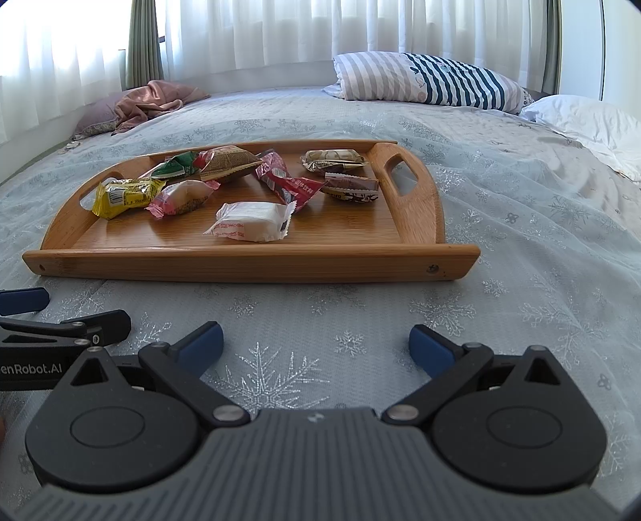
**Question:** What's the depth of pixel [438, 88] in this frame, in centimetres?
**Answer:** 94cm.

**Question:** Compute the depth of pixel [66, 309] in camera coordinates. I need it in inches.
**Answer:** 6in.

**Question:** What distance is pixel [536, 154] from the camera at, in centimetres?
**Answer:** 49cm.

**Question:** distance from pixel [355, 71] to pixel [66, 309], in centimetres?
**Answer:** 109cm.

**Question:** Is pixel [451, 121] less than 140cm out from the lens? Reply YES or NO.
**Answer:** YES.

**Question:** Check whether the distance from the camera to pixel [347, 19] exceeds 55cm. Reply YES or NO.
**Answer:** YES.

